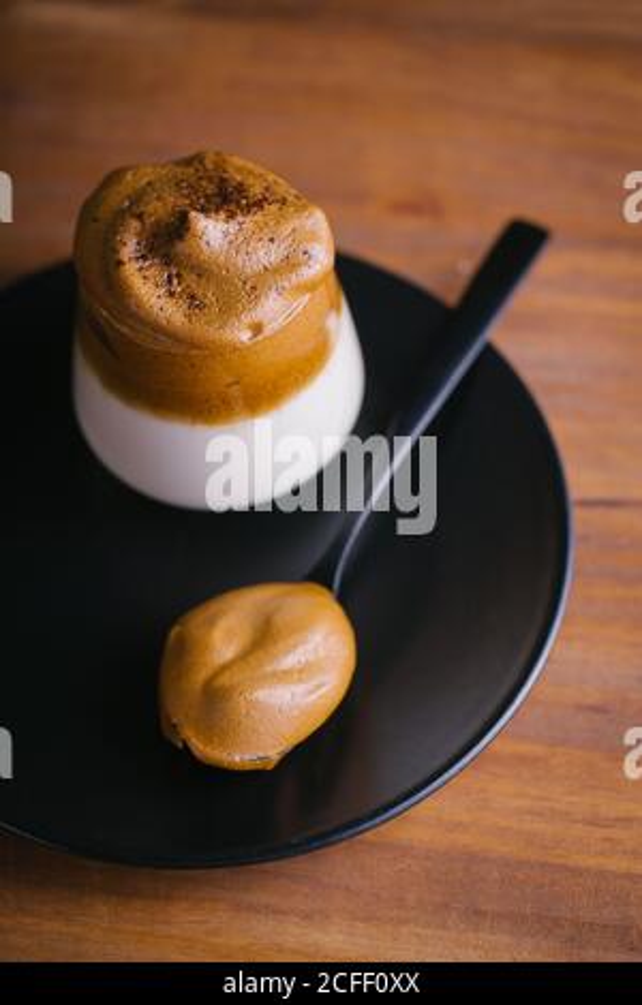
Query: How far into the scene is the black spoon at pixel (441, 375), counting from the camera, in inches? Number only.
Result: 18
